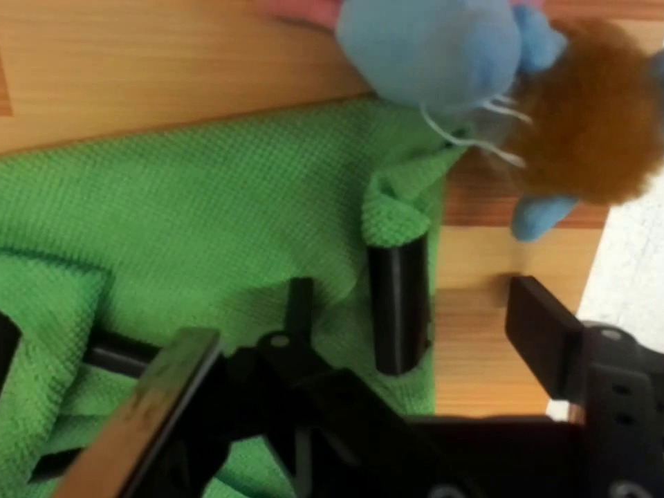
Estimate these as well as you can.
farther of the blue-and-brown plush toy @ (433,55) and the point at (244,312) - The point at (244,312)
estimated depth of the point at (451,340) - 7 in
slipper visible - Nope
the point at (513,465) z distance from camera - 3 in
